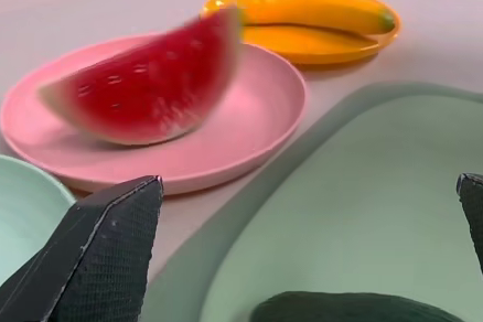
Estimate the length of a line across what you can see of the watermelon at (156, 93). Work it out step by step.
Physical size ≈ 6.0 cm
Edge pixels: (136, 46), (175, 136)
Apparent size = √((175 - 136)² + (136 - 46)²) = 98 px
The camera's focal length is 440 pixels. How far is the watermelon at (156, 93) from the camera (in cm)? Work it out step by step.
Depth = focal length × physical size / apparent size = 440 × 6.0 / 98 = 26.9 cm
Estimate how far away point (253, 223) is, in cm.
22.2
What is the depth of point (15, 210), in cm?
21.4
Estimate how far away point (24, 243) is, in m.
0.201
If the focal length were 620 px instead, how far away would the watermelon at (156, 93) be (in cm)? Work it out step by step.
Depth = focal length × physical size / apparent size = 620 × 6.0 / 98 = 38.0 cm
